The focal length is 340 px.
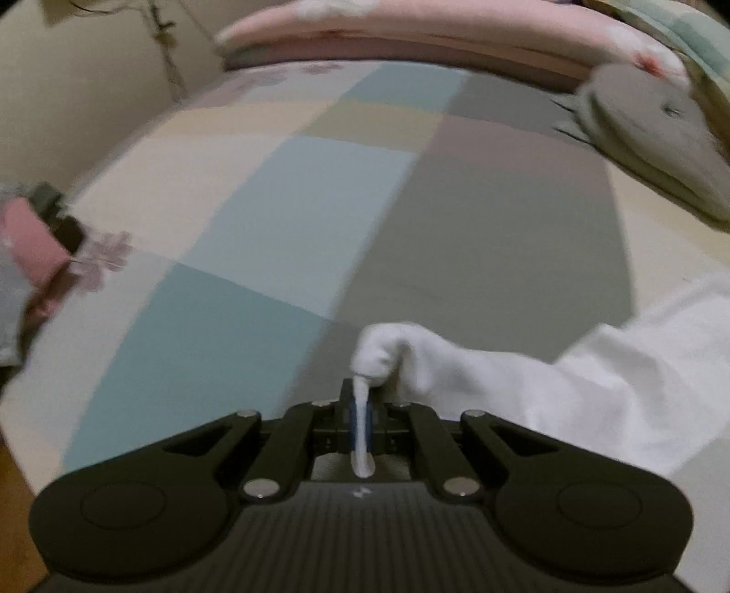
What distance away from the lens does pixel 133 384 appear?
0.221 m

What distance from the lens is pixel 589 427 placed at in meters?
0.150

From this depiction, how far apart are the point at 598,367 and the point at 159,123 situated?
2.737ft

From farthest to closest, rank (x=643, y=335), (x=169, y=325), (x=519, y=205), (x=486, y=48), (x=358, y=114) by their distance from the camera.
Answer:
1. (x=486, y=48)
2. (x=358, y=114)
3. (x=519, y=205)
4. (x=169, y=325)
5. (x=643, y=335)

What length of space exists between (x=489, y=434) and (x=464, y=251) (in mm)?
206

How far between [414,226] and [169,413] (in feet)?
0.806

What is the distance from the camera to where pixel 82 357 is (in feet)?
0.787

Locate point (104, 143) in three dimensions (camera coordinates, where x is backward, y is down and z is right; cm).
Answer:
(-88.5, -60.9, -95.8)

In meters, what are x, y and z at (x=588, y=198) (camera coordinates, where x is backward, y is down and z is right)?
(-0.291, -0.116, 0.242)

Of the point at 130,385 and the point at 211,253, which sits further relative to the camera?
the point at 211,253

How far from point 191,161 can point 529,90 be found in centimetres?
58.6

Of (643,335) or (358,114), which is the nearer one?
(643,335)

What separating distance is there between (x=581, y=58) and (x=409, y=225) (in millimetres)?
529

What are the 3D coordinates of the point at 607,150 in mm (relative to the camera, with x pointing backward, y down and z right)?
(-334, -212, 333)

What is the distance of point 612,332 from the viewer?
7.26 inches

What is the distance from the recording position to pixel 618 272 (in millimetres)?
234

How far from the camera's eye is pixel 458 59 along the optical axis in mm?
533

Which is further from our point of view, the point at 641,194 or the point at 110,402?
the point at 641,194

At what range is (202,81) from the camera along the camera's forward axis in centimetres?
113.0

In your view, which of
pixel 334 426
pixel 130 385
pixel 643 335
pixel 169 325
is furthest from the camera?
pixel 169 325

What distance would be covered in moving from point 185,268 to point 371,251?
173 mm

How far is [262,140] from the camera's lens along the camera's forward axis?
0.413m

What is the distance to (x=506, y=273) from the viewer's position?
24.5 centimetres
